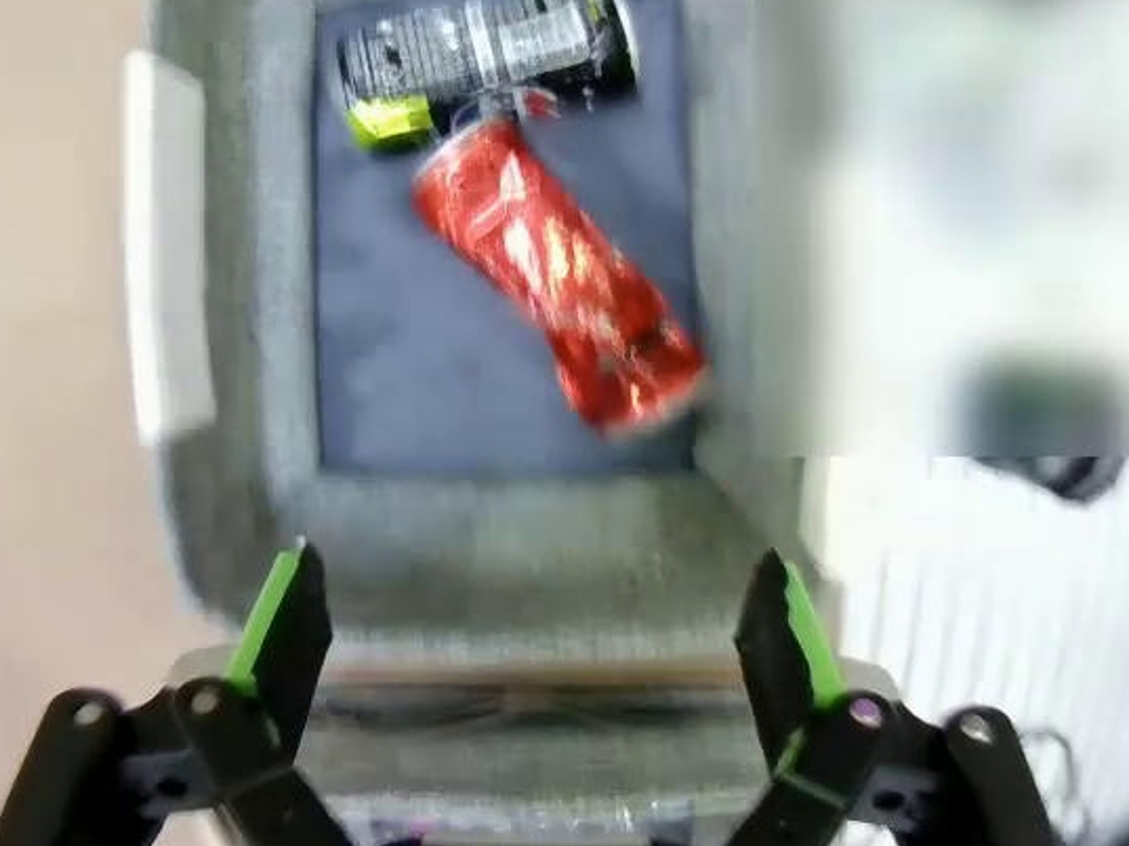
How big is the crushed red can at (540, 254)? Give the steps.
True size ≈ 12.8 cm
Endpoints: (449, 139), (670, 417)
Apparent size = √((670 − 449)² + (417 − 139)²) = 355 px
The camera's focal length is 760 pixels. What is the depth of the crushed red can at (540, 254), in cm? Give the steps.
Distance = focal length × true size / apparent size = 760 × 12.8 / 355 = 27.4 cm
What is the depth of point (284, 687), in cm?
11.6
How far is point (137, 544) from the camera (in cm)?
35.0
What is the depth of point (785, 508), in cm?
27.4
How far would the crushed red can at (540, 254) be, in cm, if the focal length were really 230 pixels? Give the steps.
Distance = focal length × true size / apparent size = 230 × 12.8 / 355 = 8.3 cm
